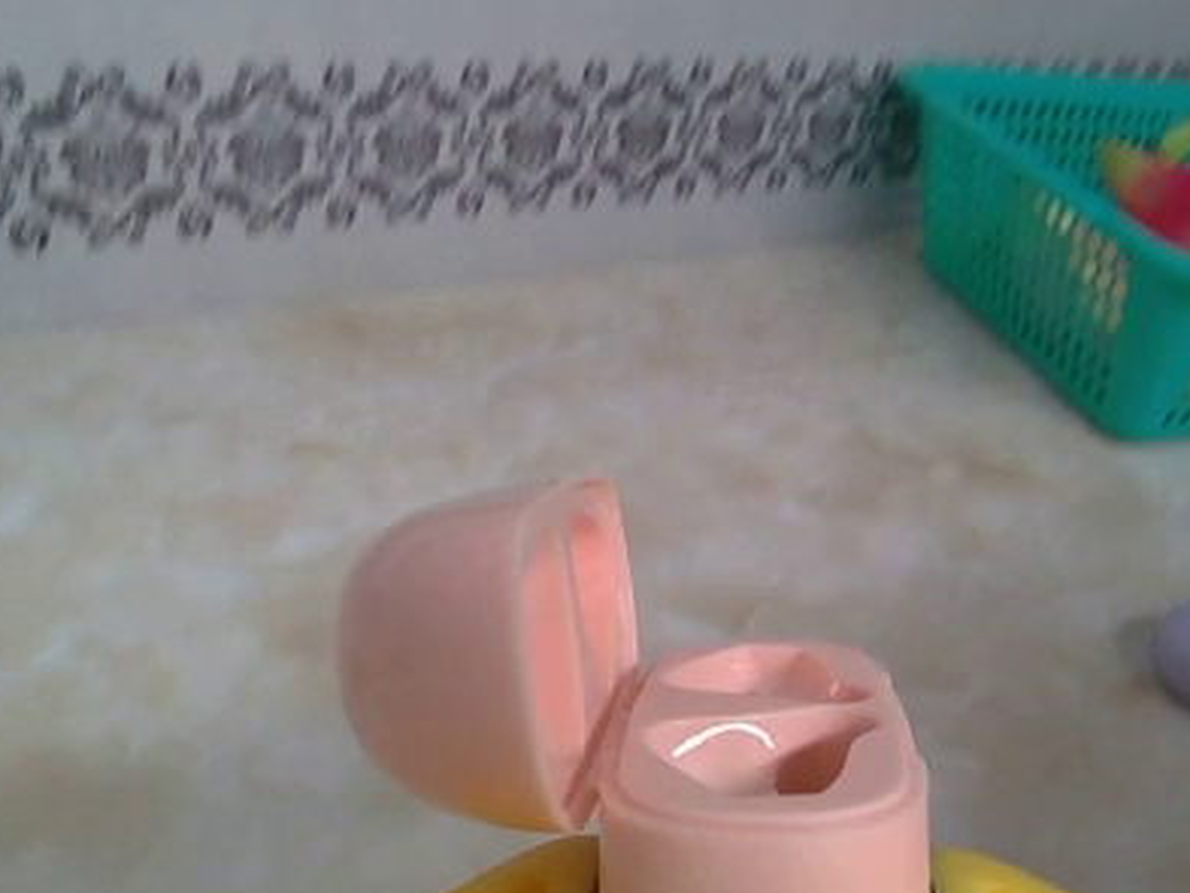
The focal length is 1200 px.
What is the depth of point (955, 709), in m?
0.387
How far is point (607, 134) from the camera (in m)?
0.573
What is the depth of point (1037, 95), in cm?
67.9
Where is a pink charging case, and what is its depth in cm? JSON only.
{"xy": [755, 773], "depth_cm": 8.2}
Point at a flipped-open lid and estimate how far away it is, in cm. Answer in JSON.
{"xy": [485, 658], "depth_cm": 7.7}
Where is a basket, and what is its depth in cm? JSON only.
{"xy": [1173, 343], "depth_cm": 50.3}
